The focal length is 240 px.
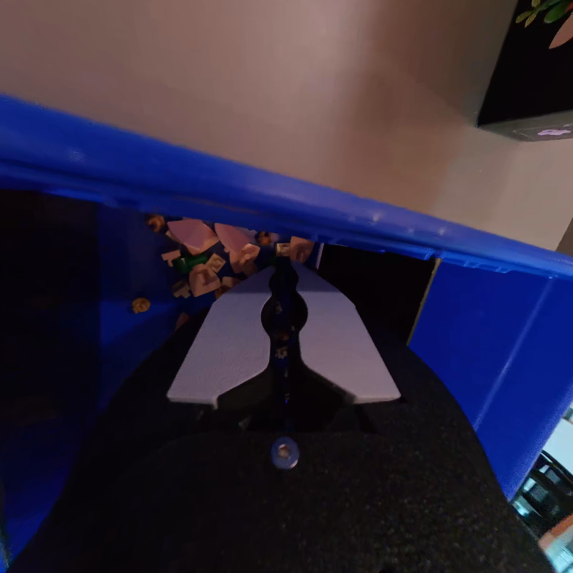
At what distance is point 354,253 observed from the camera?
123mm

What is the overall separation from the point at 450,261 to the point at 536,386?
98 mm

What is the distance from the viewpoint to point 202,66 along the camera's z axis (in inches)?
3.98

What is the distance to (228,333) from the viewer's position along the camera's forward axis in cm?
8.2

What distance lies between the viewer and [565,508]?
4.613 ft

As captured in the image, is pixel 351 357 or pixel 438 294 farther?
pixel 438 294

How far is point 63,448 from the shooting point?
0.133 m

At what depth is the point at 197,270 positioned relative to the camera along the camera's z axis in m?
0.126

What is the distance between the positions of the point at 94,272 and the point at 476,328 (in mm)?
214

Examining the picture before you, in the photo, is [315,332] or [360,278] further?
[360,278]

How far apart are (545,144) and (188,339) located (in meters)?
0.295

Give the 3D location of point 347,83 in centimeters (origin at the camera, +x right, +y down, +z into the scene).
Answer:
(3.1, -10.4, 12.3)

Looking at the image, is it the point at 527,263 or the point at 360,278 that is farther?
the point at 360,278

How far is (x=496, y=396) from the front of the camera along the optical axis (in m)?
0.141

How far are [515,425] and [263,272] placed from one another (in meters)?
0.162

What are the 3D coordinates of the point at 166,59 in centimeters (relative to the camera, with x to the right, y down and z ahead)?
(-4.8, -9.1, 9.6)

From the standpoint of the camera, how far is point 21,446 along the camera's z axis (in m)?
0.124
